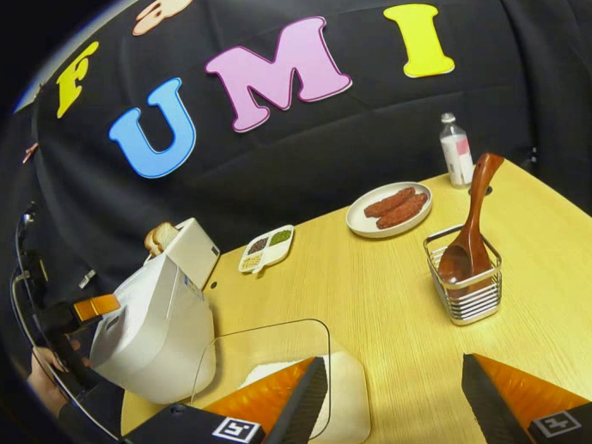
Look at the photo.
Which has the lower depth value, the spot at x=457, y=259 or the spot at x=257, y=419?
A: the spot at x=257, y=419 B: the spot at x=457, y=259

A

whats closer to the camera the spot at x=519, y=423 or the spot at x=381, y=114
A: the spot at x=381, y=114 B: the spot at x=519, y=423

B

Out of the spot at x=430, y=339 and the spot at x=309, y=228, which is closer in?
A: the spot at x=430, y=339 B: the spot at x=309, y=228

A

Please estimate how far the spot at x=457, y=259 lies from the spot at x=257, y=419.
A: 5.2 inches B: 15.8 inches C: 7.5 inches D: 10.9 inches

D

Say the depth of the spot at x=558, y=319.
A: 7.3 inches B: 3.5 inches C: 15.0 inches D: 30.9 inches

A

